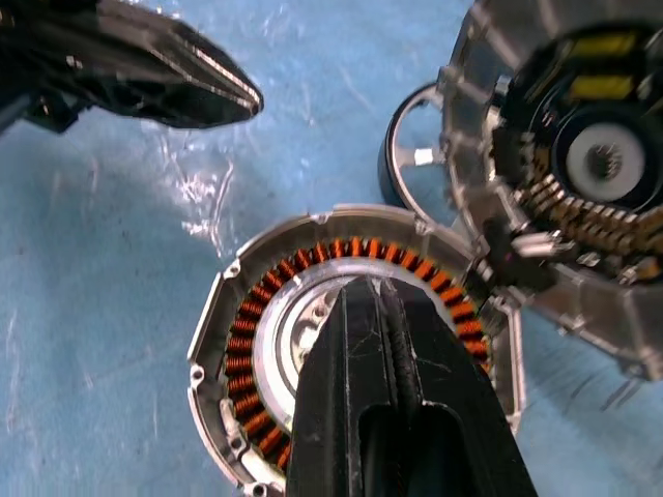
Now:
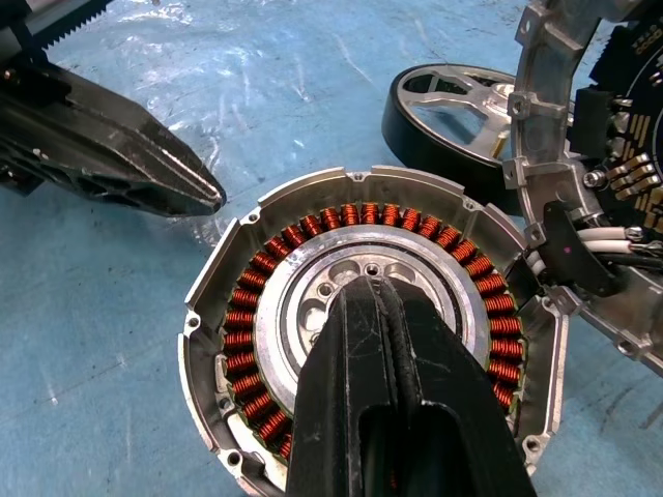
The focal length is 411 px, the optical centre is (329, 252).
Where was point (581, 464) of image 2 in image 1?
[547, 440]
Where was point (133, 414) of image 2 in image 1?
[158, 397]
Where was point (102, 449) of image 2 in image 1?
[131, 426]
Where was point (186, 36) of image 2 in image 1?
hidden
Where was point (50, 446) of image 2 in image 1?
[87, 423]
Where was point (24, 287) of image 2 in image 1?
[62, 287]
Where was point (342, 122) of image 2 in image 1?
[343, 144]
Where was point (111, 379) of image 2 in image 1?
[139, 367]
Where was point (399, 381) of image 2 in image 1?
on the gripper
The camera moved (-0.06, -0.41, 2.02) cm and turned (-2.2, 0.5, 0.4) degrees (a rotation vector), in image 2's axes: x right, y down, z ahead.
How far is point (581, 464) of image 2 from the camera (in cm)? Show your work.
Match in image 1: (547, 440)
Lens distortion: small
Without the rotation = (547, 440) rotated by (2.2, -0.5, -0.4) degrees = (540, 419)
Shift in y = 419 − 464 = -45 px
Pixels from centre = 419 − 252 = 167 px
Depth = (focal length × move down − pixels from centre × move ahead) ÷ shift = (411 × (-0.41) − 167 × 2.02) ÷ (-45) = (-168.51 − 337.34) ÷ (-45) = -505.85 ÷ (-45) = 11.2 cm
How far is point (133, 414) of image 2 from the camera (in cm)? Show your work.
Match in image 1: (158, 397)
Lens distortion: small
Without the rotation = (158, 397) rotated by (2.2, -0.5, -0.4) degrees = (157, 381)
Shift in y = 381 − 414 = -33 px
Pixels from centre = 381 − 252 = 129 px
Depth = (focal length × move down − pixels from centre × move ahead) ÷ shift = (411 × (-0.41) − 129 × 2.02) ÷ (-33) = (-168.51 − 260.58) ÷ (-33) = -429.09 ÷ (-33) = 13.0 cm
